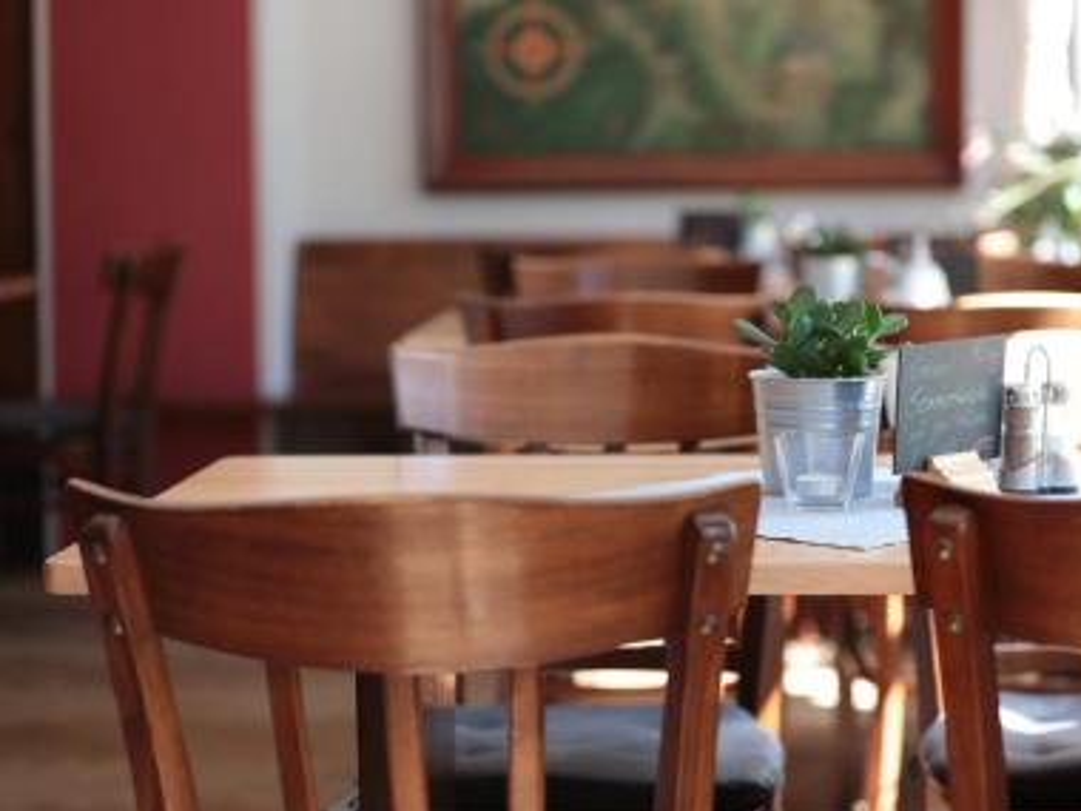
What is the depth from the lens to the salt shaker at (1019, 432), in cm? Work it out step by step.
Edge pixels: (1024, 383), (1020, 493)
Actual span across the view ≈ 10.7 cm
Apparent span = √((1024 − 1020)² + (493 − 383)²) = 110 px
Focal length ≈ 2840 px
Depth = focal length × actual span ÷ apparent span = 2840 × 10.7 ÷ 110 = 276.3 cm
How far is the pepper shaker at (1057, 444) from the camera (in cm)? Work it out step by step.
Edge pixels: (1059, 381), (1059, 494)
Actual span across the view ≈ 11.1 cm
Apparent span = 494 − 381 = 113 px
Depth = focal length × actual span ÷ apparent span = 2840 × 11.1 ÷ 113 = 279.0 cm
